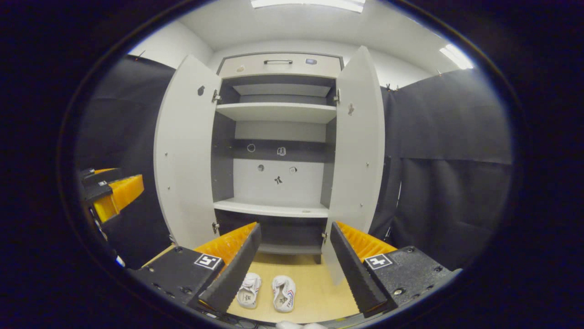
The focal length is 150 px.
measured depth of pixel 305,71 (cm) ... 44.4
measured depth of pixel 288,222 (cm) ... 80.1
measured depth of pixel 347,243 (cm) ... 9.8
measured depth of pixel 173,212 (cm) ... 27.3
measured depth of pixel 272,258 (cm) ... 59.1
measured depth of pixel 326,77 (cm) ... 46.0
